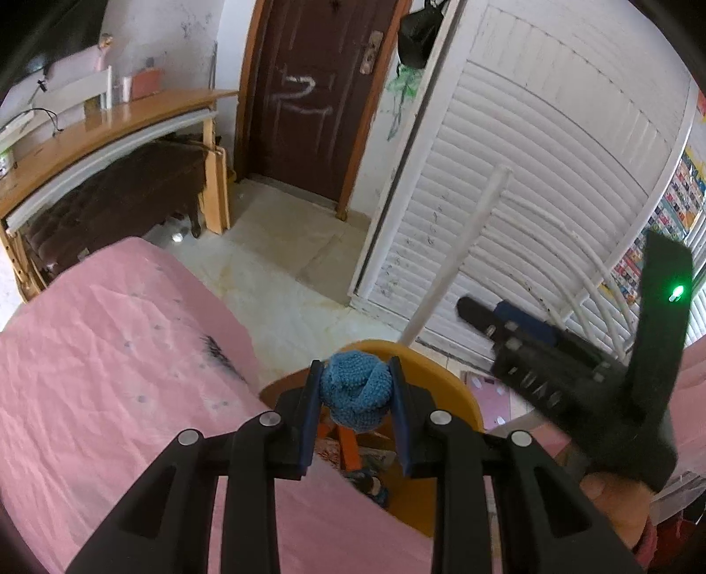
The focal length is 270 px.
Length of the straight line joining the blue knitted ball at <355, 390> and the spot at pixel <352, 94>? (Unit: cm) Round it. 153
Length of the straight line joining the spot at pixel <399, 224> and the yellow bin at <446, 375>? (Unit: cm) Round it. 62
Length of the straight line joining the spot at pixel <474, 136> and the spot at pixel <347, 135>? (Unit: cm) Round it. 97
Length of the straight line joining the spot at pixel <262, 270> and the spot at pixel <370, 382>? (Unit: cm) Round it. 120
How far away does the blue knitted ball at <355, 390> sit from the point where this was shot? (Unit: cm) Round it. 10
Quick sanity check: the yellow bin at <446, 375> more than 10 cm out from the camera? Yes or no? Yes.
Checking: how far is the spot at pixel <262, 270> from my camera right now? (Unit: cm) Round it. 120
